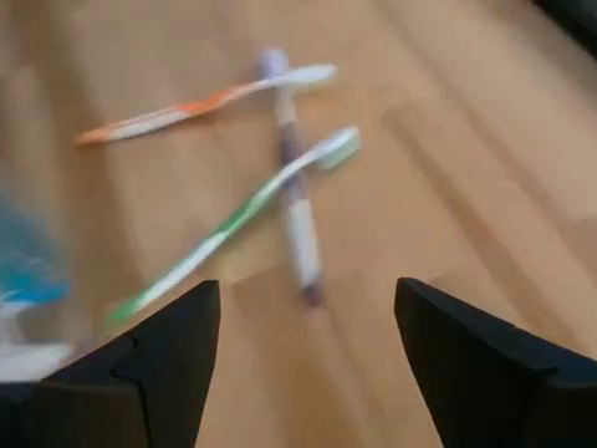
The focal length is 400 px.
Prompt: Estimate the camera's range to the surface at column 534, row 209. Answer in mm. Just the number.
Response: 233

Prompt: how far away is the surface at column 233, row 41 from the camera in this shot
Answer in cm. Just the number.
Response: 31.4

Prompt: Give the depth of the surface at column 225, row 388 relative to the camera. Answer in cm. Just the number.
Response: 20.6

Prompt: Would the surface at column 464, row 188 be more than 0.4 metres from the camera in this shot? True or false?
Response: false

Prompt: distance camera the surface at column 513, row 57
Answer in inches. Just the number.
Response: 11.1

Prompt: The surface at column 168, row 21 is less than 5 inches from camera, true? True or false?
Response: false

